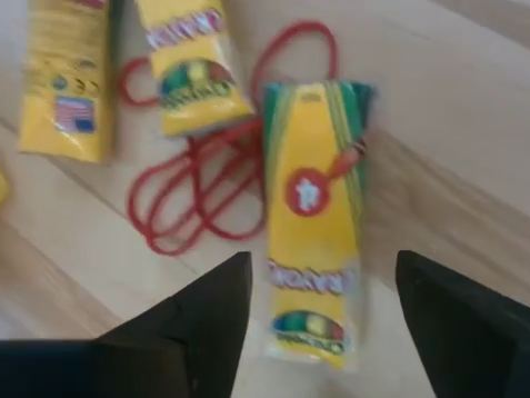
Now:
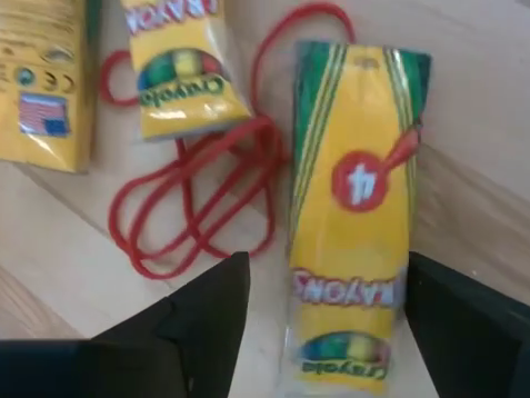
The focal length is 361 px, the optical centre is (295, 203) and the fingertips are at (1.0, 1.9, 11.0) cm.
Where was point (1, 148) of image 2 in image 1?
[38, 143]
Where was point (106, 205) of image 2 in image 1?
[124, 191]
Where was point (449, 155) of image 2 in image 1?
[411, 148]
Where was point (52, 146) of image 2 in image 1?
[81, 141]
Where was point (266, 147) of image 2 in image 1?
[259, 143]
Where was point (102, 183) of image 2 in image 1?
[121, 172]
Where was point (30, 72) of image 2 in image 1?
[63, 79]
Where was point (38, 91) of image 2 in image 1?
[69, 95]
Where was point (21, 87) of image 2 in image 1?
[56, 91]
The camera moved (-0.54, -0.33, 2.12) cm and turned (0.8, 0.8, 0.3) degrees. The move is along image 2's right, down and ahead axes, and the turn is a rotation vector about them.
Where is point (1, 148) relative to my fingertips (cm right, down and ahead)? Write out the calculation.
Same point in image 1: (38, 143)
Lens distortion: small
Without the rotation = (38, 143) rotated by (-0.8, -0.8, -0.3) degrees = (31, 149)
Disparity in x = 31 - 1 = 30 px
Pixels from centre = 31 - 295 = -264 px
Depth = (focal length × move right - pixels from centre × move ahead) / disparity = (361 × (-0.54) - (-264) × 2.12) / 30 = (-194.94 - (-559.68)) / 30 = 364.74 / 30 = 12.2 cm
Right of the camera ≈ -10.1 cm
Down from the camera ≈ -1.9 cm
From the fingertips = (right, down, depth) - fingertips = (-10.1, -1.9, 12.2) - (1.0, 1.9, 11.0) = (-11.1, -3.8, 1.2) cm
Between the fingers? no
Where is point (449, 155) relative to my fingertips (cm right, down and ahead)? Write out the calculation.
Same point in image 1: (411, 148)
Lens distortion: small
Without the rotation = (411, 148) rotated by (-0.8, -0.8, -0.3) degrees = (405, 153)
Disparity in x = 405 - 449 = -44 px
Pixels from centre = 405 - 295 = 110 px
Depth = (focal length × move right - pixels from centre × move ahead) / disparity = (361 × (-0.54) - 110 × 2.12) / (-44) = (-194.94 - 233.2) / (-44) = -428.14 / (-44) = 9.7 cm
Right of the camera = (x - centre x) × depth / focal length = (449 - 295) × 9.7 / 361 = 4.1 cm
Down from the camera = (y - centre y) × depth / focal length = (155 - 203) × 9.7 / 361 = -1.3 cm
From the fingertips = (right, down, depth) - fingertips = (4.1, -1.3, 9.7) - (1.0, 1.9, 11.0) = (3.1, -3.2, -1.3) cm
Between the fingers? no
